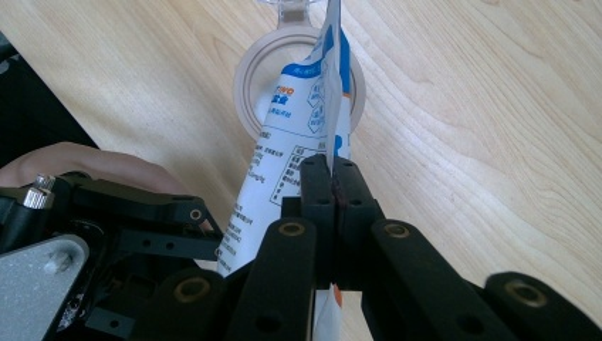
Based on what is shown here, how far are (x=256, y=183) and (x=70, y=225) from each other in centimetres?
7.8

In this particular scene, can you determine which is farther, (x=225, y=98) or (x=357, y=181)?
(x=225, y=98)

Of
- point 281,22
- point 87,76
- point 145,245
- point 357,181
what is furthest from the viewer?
point 87,76

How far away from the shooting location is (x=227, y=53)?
27.3 cm

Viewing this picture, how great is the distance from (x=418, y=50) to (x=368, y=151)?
0.10 meters

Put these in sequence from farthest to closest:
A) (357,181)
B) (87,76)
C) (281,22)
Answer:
(87,76), (281,22), (357,181)

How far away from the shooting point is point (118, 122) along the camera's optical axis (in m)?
0.27

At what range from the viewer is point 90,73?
0.885 feet

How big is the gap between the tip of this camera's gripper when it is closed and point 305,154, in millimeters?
26

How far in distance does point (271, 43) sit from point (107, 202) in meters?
0.12

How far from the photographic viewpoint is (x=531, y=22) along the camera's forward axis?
28.3cm

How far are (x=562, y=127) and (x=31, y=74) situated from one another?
519mm

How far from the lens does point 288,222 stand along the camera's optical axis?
0.250 ft

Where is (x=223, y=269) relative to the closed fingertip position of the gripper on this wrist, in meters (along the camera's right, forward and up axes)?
(-0.046, 0.036, -0.041)

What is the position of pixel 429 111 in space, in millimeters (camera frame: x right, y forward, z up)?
(117, 280, 53)

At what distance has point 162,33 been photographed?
0.27 m

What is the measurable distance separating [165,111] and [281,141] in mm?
177

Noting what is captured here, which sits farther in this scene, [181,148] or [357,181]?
[181,148]

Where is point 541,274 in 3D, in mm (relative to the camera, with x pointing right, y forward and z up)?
(224, 285, -97)

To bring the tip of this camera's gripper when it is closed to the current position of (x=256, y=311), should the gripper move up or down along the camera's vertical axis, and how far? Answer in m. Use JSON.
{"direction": "down", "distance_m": 0.016}

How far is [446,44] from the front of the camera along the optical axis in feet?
0.92

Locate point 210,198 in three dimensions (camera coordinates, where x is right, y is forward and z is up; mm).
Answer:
(-80, 274, -25)

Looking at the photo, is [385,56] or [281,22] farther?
[385,56]

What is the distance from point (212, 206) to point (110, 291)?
0.13 m

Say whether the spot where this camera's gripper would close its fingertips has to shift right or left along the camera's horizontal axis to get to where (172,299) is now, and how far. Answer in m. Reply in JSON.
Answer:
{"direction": "left", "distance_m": 0.031}

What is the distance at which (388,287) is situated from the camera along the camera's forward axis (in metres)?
0.06

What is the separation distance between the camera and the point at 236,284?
62 mm
